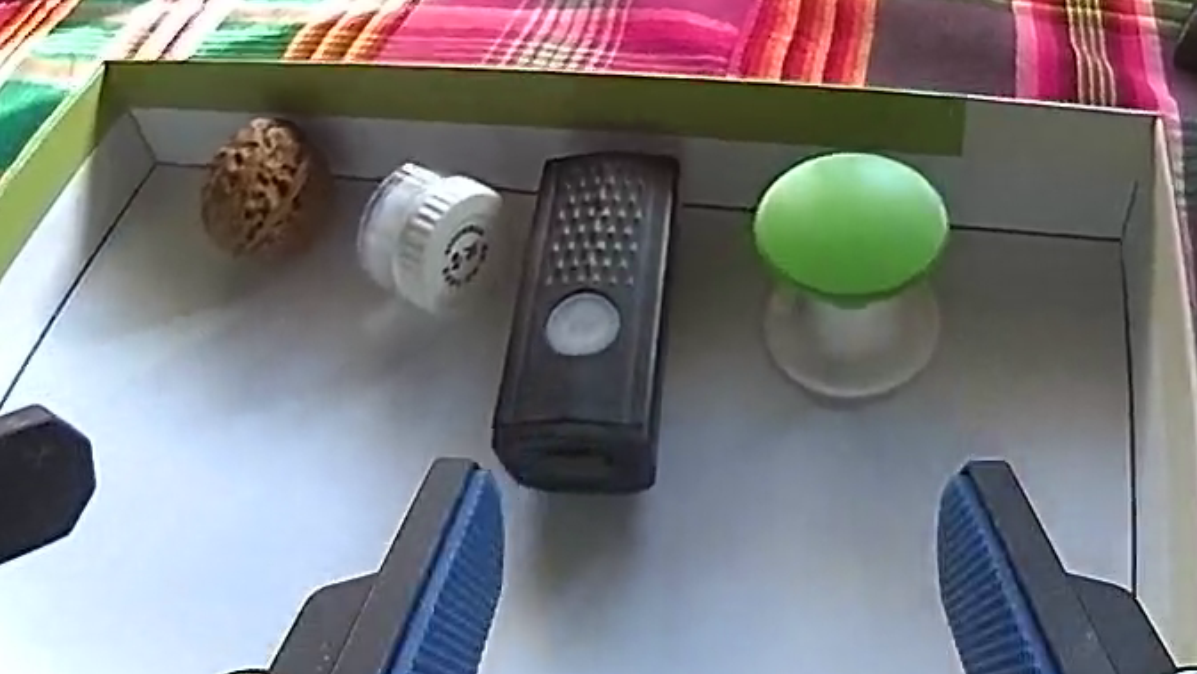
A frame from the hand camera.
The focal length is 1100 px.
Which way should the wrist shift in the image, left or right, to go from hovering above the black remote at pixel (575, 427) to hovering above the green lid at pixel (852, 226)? right
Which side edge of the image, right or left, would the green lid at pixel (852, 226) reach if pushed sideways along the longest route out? left
